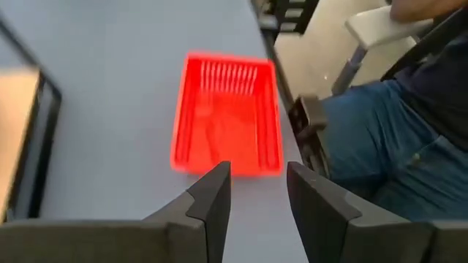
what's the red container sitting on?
The red container is on the grey tabletop.

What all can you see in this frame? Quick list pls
A red basket on a grey table, black gripper fingers, a seated person in jeans, and part of a wooden-looking surface at the left edge.

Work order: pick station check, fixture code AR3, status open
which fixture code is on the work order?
AR3

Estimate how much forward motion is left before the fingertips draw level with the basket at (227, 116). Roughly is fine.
Approx. 0.21m.

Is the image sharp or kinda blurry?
It's fairly blurry, with soft edges on the table and background.

